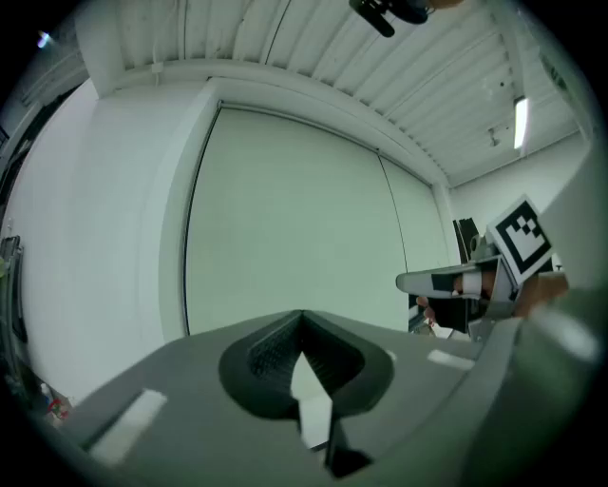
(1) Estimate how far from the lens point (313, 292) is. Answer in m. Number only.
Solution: 0.737
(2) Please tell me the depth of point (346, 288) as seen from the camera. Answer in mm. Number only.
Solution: 819
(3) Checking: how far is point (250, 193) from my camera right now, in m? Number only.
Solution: 0.715
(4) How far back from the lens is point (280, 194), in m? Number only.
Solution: 0.782
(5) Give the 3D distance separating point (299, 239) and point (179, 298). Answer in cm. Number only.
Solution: 62.7
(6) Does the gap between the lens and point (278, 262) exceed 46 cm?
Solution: Yep.
